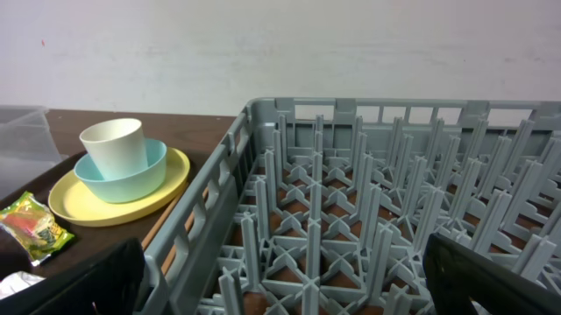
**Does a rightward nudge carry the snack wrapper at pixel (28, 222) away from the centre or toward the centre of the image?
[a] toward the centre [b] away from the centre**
a

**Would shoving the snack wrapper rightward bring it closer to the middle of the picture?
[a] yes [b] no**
a

